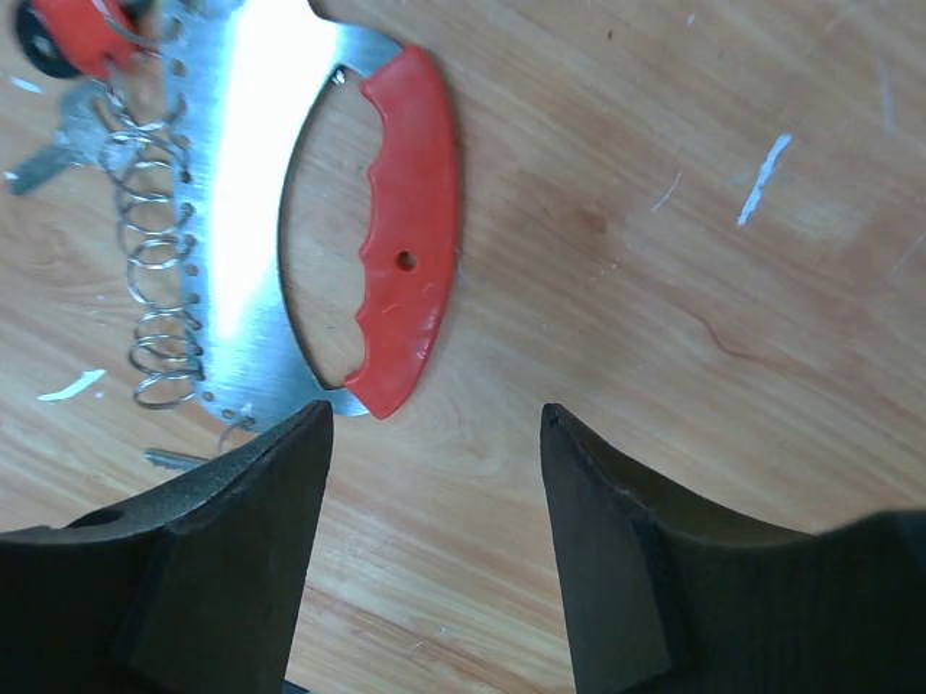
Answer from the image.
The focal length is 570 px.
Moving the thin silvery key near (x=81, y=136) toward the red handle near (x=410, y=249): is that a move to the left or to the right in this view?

right

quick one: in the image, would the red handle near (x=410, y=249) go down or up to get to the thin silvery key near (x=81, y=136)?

up

